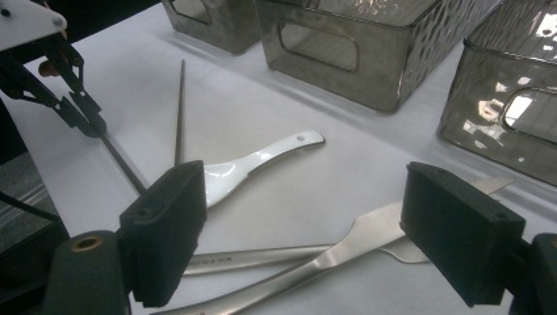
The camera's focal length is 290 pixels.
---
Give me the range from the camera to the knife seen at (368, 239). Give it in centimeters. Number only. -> 16.7
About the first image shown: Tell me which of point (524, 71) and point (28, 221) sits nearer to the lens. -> point (524, 71)
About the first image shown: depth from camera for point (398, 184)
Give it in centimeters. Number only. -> 19.7
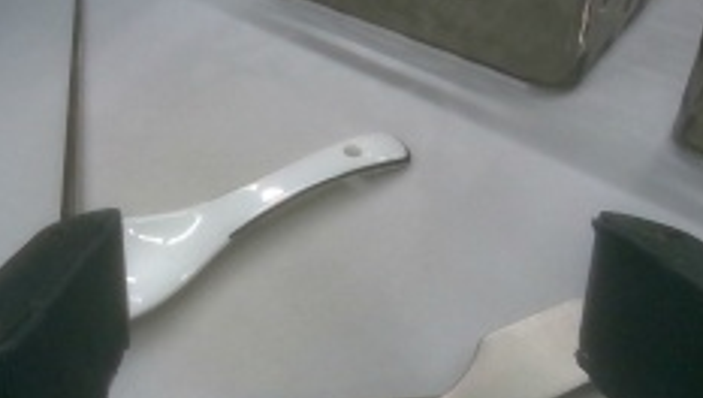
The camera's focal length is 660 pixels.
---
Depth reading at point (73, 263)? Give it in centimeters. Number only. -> 7.8
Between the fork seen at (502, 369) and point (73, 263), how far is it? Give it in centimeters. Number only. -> 12.2
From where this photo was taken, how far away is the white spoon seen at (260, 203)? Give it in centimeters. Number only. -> 21.2
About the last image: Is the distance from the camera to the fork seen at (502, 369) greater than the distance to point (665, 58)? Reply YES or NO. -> NO
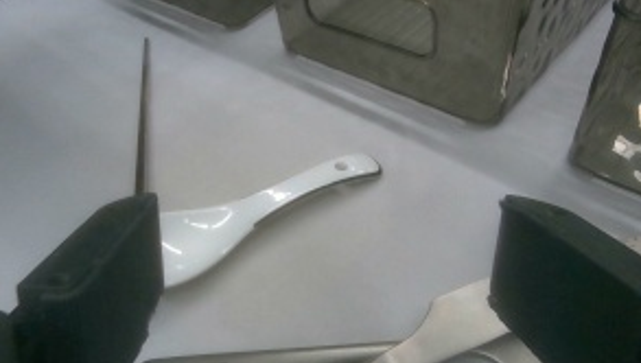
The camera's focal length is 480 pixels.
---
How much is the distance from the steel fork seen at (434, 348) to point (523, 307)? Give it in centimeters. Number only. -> 8.6
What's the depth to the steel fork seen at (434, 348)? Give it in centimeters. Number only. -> 16.9
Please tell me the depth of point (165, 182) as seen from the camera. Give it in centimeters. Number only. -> 25.1
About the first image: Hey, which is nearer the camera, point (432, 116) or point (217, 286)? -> point (217, 286)
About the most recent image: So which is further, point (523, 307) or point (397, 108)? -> point (397, 108)
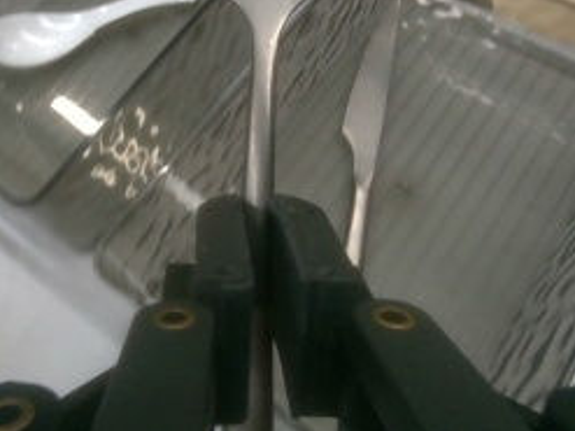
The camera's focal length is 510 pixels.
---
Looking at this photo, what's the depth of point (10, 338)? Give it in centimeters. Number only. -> 24.3
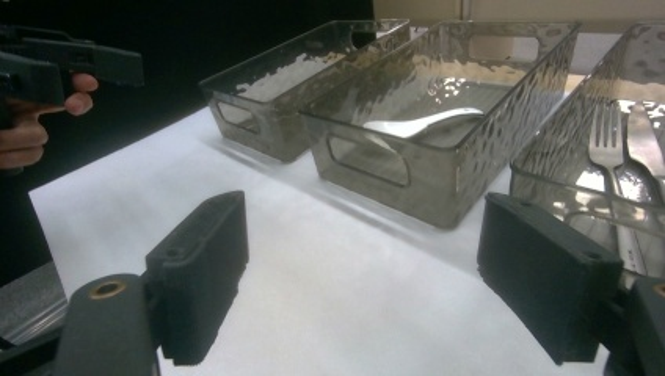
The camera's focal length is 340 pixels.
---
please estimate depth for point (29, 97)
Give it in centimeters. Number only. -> 19.8
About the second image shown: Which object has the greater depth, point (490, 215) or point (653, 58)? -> point (653, 58)
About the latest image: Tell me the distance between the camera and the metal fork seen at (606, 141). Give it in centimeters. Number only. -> 30.3
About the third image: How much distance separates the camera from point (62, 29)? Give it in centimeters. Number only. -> 38.3
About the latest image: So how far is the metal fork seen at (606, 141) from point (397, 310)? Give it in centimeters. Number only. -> 25.1
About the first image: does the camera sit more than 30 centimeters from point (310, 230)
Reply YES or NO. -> NO
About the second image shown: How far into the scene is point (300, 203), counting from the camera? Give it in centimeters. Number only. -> 22.4
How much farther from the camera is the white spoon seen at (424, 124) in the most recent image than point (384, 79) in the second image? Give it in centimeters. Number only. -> 10.2
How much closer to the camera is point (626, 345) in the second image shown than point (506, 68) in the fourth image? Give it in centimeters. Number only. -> 21.4
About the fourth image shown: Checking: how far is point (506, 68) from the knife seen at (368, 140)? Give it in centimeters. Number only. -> 9.3
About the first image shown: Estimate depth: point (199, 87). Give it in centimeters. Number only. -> 31.3
